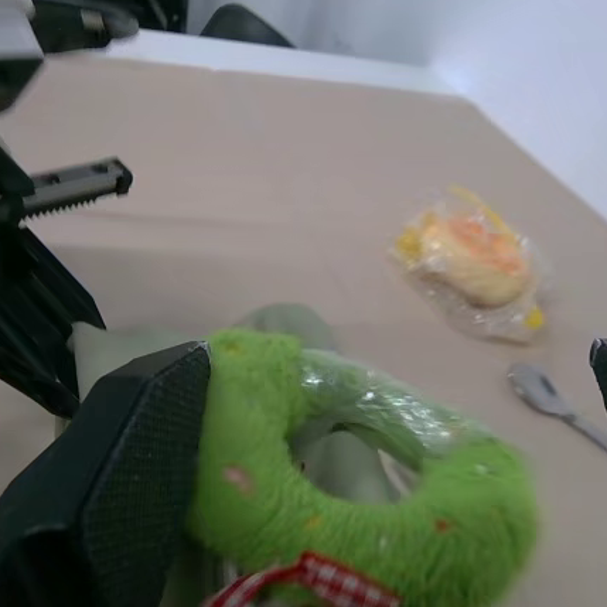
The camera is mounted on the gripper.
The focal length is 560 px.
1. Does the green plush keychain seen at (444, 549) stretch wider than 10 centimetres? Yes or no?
No.
